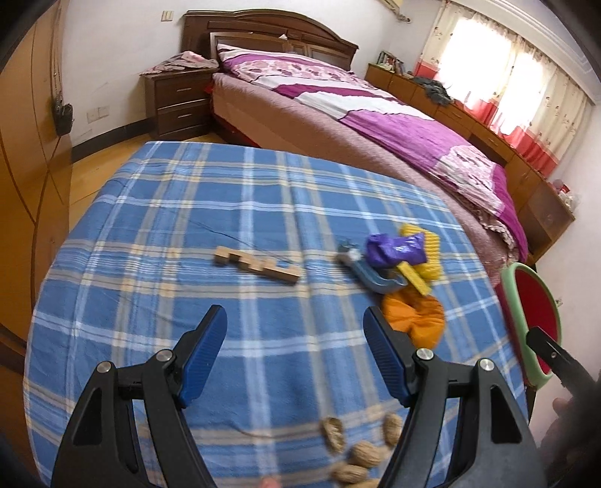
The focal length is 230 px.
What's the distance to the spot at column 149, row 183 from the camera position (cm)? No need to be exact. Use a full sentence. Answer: Measured from the camera, the spot at column 149, row 183 is 23 cm away.
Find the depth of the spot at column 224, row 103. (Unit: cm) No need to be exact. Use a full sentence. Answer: From the lens, the spot at column 224, row 103 is about 117 cm away.
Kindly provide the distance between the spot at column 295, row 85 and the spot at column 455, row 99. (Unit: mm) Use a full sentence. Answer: The spot at column 295, row 85 and the spot at column 455, row 99 are 2673 mm apart.
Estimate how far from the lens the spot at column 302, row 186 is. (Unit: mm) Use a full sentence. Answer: The spot at column 302, row 186 is at a depth of 295 mm.
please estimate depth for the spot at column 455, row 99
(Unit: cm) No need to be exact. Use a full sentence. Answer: Along the camera's viewing axis, the spot at column 455, row 99 is 212 cm out.
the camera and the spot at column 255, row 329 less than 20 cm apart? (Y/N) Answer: Y
